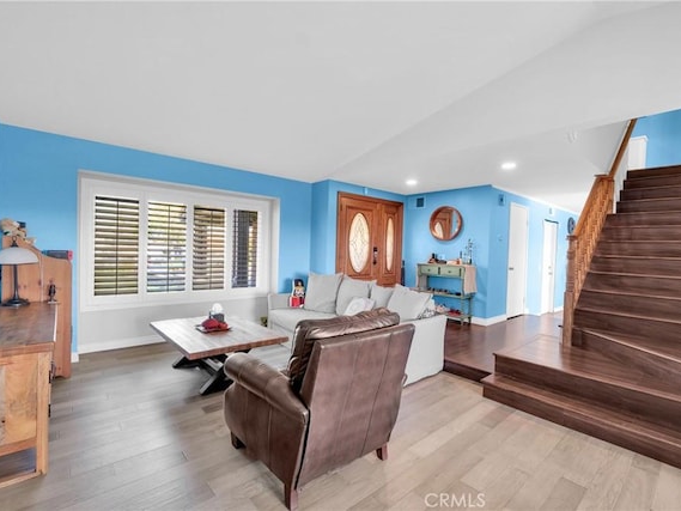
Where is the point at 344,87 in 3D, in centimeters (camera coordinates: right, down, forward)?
(4, -160, 320)

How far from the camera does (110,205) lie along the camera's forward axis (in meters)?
4.05

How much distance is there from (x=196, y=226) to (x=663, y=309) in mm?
5366

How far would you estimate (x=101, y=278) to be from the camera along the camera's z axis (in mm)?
4010

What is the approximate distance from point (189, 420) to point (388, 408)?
1532mm

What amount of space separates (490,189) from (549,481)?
438 centimetres

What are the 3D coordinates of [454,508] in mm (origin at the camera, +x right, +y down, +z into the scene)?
(582, 1289, 1703)

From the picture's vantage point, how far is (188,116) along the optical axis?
11.1ft

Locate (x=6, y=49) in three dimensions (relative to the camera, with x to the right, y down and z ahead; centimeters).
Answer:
(-233, -143, 236)

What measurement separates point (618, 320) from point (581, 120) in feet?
6.39

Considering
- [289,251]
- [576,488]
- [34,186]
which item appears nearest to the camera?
[576,488]

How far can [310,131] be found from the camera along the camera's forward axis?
393cm

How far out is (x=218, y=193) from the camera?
4814 mm

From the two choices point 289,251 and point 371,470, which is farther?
point 289,251

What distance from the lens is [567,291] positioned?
340cm

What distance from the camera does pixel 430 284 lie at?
6172 millimetres

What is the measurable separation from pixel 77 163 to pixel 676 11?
18.3 feet

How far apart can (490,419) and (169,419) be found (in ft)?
8.06

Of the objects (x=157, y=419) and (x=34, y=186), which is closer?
(x=157, y=419)

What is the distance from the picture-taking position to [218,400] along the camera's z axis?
2.85m

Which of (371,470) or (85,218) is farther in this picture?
(85,218)

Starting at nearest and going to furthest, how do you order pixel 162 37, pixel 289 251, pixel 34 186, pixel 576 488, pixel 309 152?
pixel 576 488 → pixel 162 37 → pixel 34 186 → pixel 309 152 → pixel 289 251

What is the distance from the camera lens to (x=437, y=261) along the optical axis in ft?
19.8
